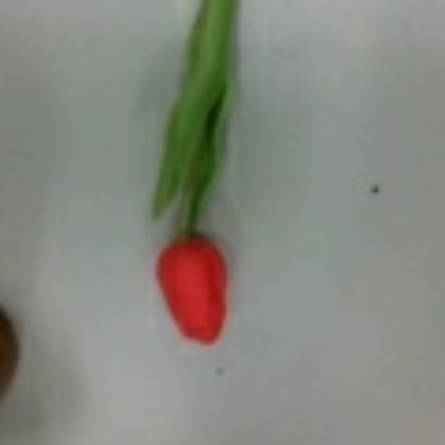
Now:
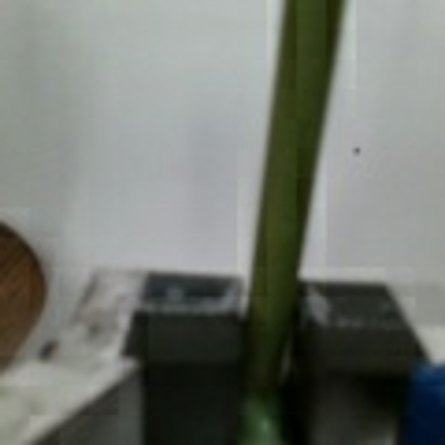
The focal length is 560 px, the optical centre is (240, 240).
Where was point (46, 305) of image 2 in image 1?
[18, 366]
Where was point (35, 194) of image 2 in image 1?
out of view
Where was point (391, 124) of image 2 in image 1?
[416, 161]
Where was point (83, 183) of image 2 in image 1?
[53, 233]
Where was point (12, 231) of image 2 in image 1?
out of view
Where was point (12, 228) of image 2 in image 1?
out of view
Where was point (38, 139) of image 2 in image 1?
out of view
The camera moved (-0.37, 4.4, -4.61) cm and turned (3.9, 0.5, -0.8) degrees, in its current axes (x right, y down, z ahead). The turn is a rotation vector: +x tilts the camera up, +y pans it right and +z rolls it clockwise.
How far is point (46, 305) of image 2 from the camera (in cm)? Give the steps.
In image 1: (18, 366)
Lens distortion: small
Without the rotation = (18, 366) rotated by (-3.9, -0.5, 0.8) degrees = (6, 404)
Parallax in y = 404 − 305 = 99 px
Pixels from centre = 404 − 240 = 164 px
Depth = (focal length × move down − pixels from centre × move ahead) ÷ parallax = (560 × 4.4 − 164 × (-4.61)) ÷ 99 = (2464 − (-756.04)) ÷ 99 = 3220.04 ÷ 99 = 32.5 cm
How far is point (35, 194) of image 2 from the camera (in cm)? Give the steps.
In image 1: out of view, so can't triangulate
Estimated depth ≈ 30.8 cm
